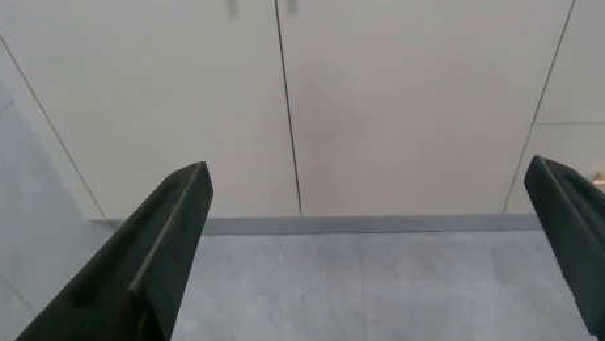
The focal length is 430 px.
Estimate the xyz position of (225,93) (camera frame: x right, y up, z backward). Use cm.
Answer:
(-12.1, 12.3, -70.8)

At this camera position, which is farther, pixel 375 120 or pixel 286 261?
pixel 286 261

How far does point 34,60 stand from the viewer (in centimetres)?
68.7

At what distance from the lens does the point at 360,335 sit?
803 millimetres

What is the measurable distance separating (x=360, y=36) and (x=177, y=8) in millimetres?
260

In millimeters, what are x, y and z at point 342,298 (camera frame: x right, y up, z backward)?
(85, -266, -869)

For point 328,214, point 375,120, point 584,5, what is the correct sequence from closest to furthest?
point 584,5 < point 375,120 < point 328,214

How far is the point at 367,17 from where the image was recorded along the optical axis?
1.997 feet

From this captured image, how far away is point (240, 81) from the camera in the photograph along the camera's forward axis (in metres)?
0.691

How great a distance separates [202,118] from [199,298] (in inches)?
15.45

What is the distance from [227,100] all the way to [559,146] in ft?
1.954

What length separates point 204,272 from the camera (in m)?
0.957

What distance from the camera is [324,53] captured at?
2.131ft

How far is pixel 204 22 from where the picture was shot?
0.631 m

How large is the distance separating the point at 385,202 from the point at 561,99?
36.7 centimetres

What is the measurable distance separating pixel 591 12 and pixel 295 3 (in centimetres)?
42.2

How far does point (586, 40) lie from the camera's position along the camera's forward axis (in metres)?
0.606

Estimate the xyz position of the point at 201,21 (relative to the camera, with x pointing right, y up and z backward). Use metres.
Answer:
(-0.142, 0.211, -0.629)

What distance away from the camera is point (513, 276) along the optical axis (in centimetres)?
86.6

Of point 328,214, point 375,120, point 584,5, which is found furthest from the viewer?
point 328,214

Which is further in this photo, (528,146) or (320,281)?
(320,281)

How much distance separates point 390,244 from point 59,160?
0.692 metres

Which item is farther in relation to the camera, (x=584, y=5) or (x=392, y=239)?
(x=392, y=239)
